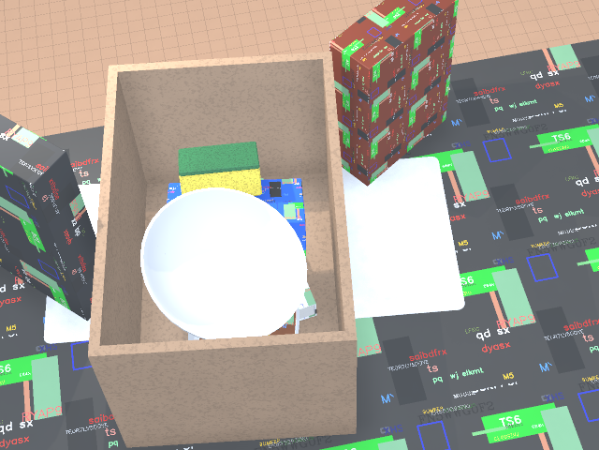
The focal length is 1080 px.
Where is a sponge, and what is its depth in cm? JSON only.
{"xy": [221, 168], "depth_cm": 120.2}
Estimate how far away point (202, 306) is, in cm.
113.8
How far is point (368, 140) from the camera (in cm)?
134.0
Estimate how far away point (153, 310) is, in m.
1.32
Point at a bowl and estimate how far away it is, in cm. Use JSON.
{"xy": [223, 264], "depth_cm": 116.6}
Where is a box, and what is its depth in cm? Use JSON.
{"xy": [391, 81], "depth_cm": 129.2}
